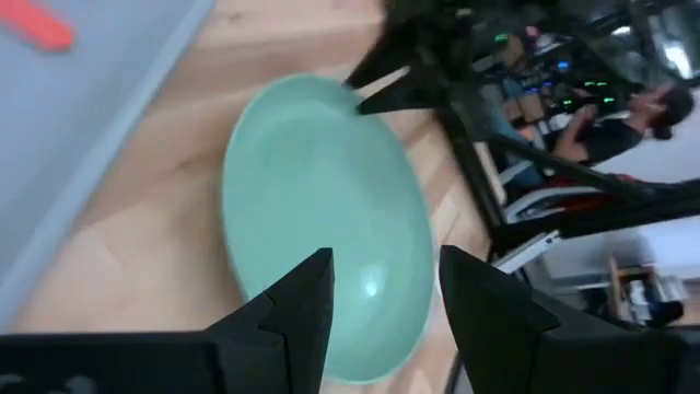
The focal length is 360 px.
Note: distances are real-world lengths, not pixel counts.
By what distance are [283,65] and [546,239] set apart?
0.488 meters

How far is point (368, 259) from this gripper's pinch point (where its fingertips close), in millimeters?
226

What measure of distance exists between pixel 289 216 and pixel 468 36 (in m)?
0.202

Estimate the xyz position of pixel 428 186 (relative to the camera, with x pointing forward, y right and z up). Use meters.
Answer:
(0.494, 0.104, 0.020)

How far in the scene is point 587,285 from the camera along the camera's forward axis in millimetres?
3457

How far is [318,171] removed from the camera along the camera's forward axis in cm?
31.4

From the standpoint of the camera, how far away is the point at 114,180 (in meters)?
0.190

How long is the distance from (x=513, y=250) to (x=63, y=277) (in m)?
0.595

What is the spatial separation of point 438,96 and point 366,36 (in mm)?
212

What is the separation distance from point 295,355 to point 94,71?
21.0 cm

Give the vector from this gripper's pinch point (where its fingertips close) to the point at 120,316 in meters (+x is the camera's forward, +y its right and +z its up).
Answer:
(0.067, -0.127, -0.039)

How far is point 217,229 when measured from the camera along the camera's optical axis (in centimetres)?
22.9

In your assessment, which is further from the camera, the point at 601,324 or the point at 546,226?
the point at 546,226

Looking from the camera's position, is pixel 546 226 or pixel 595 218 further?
pixel 546 226

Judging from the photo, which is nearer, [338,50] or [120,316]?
[120,316]

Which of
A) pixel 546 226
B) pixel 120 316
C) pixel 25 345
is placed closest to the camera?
pixel 25 345

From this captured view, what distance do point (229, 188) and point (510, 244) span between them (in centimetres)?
53.0

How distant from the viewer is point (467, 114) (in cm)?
26.8

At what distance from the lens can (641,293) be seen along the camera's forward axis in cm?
302.6

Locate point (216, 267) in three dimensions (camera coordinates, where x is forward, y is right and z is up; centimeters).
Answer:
(22.2, -8.6, -4.2)

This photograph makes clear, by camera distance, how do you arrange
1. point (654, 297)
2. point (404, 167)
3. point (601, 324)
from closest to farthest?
point (601, 324), point (404, 167), point (654, 297)

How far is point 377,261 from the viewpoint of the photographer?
1.123 ft

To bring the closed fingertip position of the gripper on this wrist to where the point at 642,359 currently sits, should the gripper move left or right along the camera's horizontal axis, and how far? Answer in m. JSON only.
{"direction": "right", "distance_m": 0.023}

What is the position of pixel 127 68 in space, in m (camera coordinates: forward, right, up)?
(0.203, -0.131, 0.077)

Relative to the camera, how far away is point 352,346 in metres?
0.276

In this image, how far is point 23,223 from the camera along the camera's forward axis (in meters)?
0.147

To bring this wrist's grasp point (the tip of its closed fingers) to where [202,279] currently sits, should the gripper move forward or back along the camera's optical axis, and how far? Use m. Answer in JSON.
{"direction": "forward", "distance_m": 0.104}
